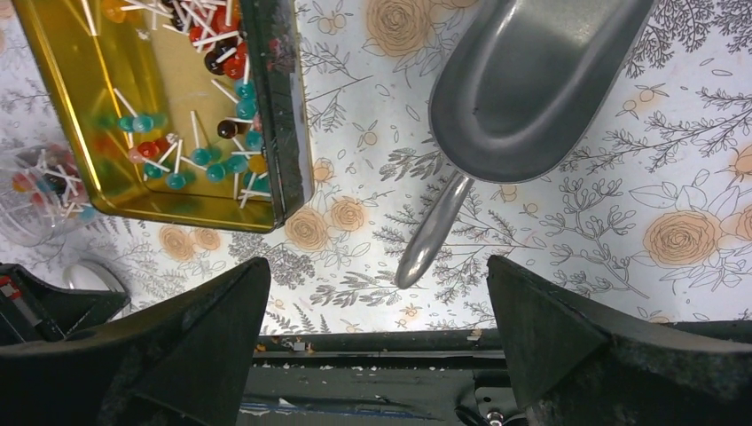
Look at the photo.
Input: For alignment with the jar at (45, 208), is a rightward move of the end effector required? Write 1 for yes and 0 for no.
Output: 0
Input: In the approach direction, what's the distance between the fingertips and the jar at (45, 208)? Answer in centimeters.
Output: 15.8 centimeters
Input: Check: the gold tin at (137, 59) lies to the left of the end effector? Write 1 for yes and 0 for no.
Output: 1
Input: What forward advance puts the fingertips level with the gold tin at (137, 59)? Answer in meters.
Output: 0.197 meters
